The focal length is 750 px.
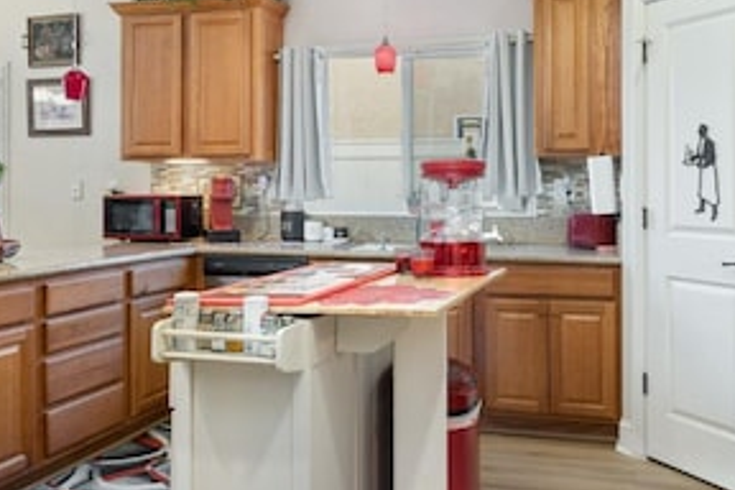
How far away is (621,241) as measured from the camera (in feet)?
11.9

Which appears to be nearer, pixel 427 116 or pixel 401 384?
pixel 401 384

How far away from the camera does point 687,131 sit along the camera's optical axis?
10.5 ft

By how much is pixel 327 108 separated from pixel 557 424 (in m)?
2.39

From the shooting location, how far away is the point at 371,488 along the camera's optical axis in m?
2.50

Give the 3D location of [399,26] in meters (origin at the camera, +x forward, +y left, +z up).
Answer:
(4.68, -0.22, 1.39)

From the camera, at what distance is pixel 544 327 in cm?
377

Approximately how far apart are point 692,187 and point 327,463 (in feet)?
6.73

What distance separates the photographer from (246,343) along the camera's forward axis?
1.97m

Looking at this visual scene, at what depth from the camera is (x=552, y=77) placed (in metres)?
4.01

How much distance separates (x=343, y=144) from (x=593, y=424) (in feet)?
7.48

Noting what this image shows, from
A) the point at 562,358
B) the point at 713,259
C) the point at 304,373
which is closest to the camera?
the point at 304,373

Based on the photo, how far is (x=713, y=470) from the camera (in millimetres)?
3139

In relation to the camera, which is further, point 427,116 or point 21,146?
point 21,146

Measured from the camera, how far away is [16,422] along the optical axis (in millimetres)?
3231

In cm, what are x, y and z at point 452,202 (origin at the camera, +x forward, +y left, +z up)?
(266, -31, 15)

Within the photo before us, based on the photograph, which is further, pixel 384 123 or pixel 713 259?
pixel 384 123

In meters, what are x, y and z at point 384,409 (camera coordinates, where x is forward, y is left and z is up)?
(2.59, -0.07, -0.55)

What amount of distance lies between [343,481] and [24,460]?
1687 mm

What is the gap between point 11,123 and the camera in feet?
18.4

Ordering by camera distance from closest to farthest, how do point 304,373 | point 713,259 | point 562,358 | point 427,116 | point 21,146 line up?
point 304,373
point 713,259
point 562,358
point 427,116
point 21,146

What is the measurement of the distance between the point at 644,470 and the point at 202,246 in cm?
269

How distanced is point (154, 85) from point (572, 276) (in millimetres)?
2900
